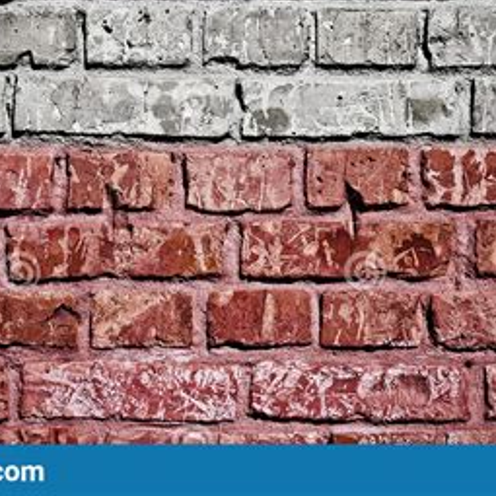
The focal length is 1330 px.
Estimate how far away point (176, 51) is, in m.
1.494
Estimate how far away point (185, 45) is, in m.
1.494
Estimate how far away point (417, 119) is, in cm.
149.7
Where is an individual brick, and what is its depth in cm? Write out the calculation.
Position in the image: (353, 107)
Edges: (246, 107), (465, 107)
Span in pixels = 465 - 246 = 219 px
True span ≈ 24.7 cm
Distance = focal length * true span / span in pixels = 1330 * 24.7 / 219 = 150.0 cm
